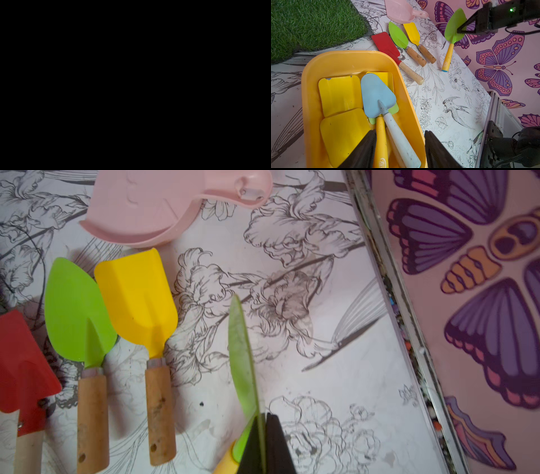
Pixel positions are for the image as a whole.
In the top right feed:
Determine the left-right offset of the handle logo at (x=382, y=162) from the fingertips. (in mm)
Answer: Left by 31 millimeters.
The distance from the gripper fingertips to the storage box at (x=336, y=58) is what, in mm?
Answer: 171 millimeters.
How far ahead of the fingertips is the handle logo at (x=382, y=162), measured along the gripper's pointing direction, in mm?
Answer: 22 millimeters.
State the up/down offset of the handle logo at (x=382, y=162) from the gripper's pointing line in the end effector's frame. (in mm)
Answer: Down by 96 millimeters.
